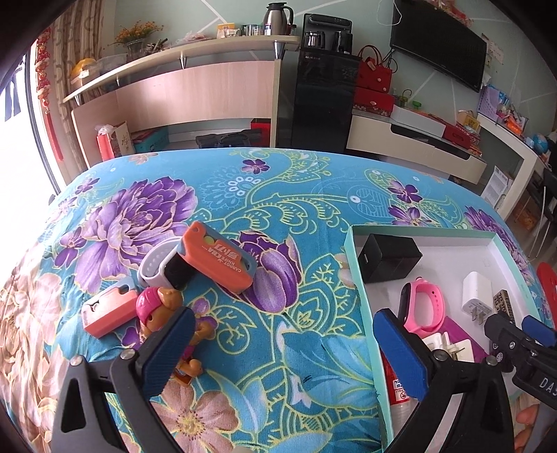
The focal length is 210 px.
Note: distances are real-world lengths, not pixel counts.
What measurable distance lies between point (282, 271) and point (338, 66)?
3.761 ft

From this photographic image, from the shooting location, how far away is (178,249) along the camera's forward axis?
0.539ft

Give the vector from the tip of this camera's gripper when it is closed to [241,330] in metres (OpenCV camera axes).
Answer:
(-0.033, 0.033, 0.030)

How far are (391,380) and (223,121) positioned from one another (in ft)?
5.435

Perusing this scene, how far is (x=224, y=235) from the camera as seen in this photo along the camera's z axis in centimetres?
22.7

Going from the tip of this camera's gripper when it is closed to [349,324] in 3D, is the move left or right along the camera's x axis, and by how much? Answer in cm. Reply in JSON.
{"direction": "right", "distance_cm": 5.7}

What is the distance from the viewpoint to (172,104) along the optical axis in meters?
1.064

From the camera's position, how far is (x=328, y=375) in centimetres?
13.7

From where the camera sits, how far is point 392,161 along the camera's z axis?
1.275 metres

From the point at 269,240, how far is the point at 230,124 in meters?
1.469

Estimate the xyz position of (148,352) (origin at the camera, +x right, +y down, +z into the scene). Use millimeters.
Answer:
(-53, 42, 65)

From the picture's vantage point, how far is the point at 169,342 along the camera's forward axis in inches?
3.08

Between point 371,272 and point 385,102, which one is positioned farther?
point 385,102

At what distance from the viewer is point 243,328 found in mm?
163

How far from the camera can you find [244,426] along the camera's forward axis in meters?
0.108

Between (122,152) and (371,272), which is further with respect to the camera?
(122,152)

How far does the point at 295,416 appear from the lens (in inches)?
4.53

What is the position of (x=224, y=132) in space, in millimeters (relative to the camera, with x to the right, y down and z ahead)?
(-440, -852, 1402)

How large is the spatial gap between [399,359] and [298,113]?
4.034 ft

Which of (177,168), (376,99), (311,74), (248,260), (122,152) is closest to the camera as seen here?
(248,260)

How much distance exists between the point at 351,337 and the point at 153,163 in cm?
42.5

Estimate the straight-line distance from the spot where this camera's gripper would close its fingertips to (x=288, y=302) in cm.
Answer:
5.3

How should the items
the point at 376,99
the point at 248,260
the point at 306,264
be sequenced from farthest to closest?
the point at 376,99 > the point at 306,264 > the point at 248,260

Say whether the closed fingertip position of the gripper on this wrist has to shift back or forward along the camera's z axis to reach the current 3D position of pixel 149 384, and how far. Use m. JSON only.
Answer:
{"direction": "back", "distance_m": 0.074}

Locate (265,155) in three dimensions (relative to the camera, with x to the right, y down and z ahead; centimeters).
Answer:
(-2.8, -15.2, 33.8)

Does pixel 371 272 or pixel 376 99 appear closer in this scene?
pixel 371 272

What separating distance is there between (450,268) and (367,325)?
0.516 ft
